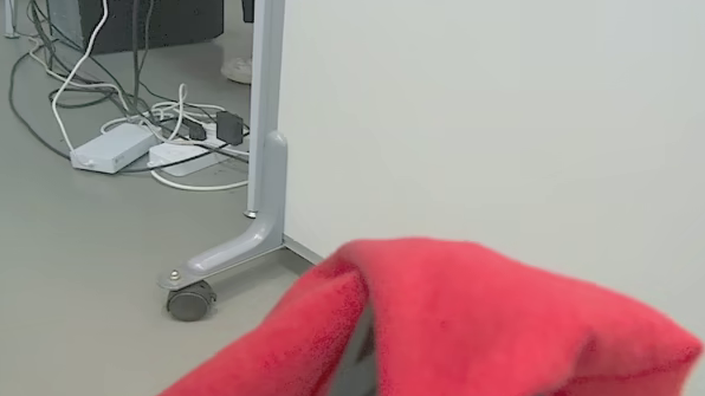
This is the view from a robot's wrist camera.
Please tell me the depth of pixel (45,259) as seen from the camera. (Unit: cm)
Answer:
Depth: 95.7 cm.
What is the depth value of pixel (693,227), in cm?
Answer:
Close to 50.5 cm.
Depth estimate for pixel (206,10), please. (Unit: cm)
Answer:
Somewhere near 206.1 cm.
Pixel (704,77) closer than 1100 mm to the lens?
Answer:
Yes
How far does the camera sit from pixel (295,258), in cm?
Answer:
Depth: 103.0 cm.
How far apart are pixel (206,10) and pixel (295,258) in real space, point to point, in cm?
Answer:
My estimate is 131.5 cm.
